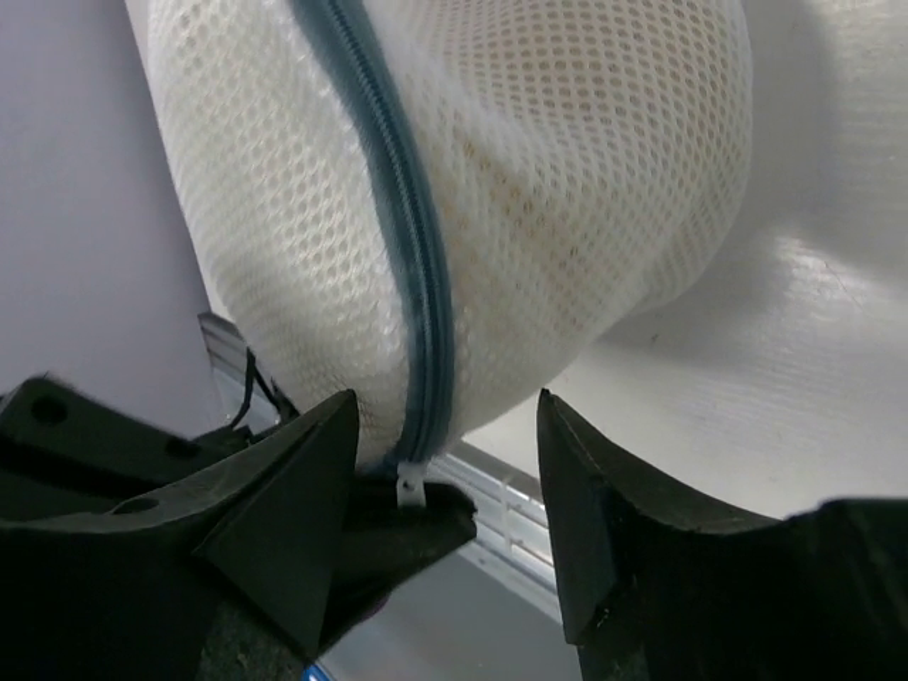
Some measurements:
[request] Using only one horizontal arrow key, which one, right or left, walks a crosshair from the bra at (568, 128) onto the zipper at (414, 284)?
[reply] Left
[request] To switch this shot from landscape to portrait, suppose you rotate it a quarter turn to the left, counterclockwise. Would the bra at (568, 128) then sit above or below the zipper at (414, 284)?
[reply] Above
[request] If pixels are streamed from the bottom row upward, does the zipper at (414, 284) arrive before the bra at (568, 128)?
[reply] Yes
